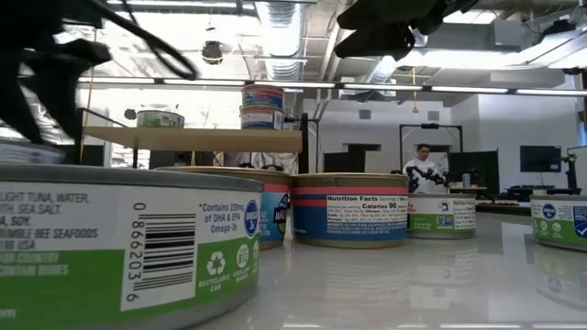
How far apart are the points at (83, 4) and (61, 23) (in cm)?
5.1
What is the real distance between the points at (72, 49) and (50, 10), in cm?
10.4
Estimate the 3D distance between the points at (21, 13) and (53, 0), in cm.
2.9
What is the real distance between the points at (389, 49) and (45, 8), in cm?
31.1
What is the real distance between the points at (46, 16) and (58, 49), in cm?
5.7
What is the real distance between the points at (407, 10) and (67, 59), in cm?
32.1
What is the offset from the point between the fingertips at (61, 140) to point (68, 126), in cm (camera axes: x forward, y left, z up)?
1.3, 0.4, 1.5
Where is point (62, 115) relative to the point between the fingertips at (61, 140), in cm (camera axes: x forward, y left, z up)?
1.2, 0.8, 2.5
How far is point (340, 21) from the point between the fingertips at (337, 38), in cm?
3.3
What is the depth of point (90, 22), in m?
0.26
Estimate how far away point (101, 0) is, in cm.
26.3
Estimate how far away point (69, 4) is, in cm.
22.8
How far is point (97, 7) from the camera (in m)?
0.26
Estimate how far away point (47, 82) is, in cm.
28.8
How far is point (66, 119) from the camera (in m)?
0.29
